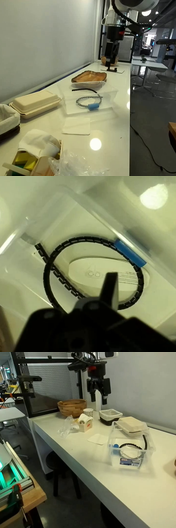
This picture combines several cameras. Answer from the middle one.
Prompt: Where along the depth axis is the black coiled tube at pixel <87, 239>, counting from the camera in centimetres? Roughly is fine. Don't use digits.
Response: forty-four centimetres

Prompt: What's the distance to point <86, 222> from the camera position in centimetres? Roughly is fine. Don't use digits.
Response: forty-three centimetres

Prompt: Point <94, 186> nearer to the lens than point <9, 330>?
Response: yep

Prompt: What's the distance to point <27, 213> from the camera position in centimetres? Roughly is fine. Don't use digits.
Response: forty-four centimetres

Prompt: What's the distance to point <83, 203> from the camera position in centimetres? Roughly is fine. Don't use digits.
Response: forty-two centimetres

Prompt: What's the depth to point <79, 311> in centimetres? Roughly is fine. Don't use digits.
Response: twelve centimetres

